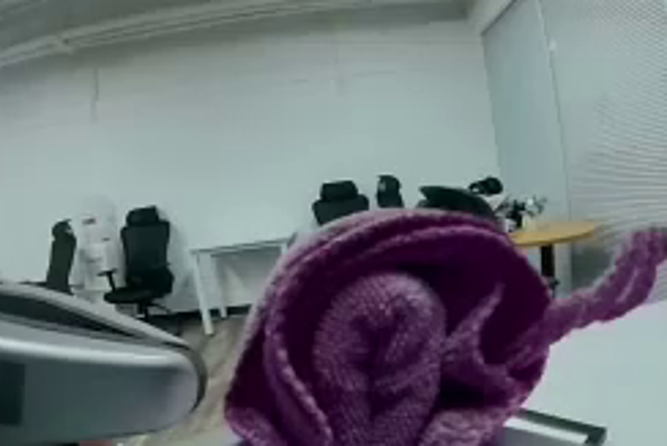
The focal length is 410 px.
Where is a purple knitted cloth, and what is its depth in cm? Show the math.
Location: (403, 332)
Opposite edges: (291, 258), (499, 431)
Apparent span = √((499 − 291)² + (431 − 258)²) = 271 px
Actual span ≈ 5.8 cm
Depth = focal length × actual span ÷ apparent span = 410 × 5.8 ÷ 271 = 8.8 cm
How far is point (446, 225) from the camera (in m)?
0.092
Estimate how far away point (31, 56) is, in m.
3.375
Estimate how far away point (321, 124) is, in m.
3.865
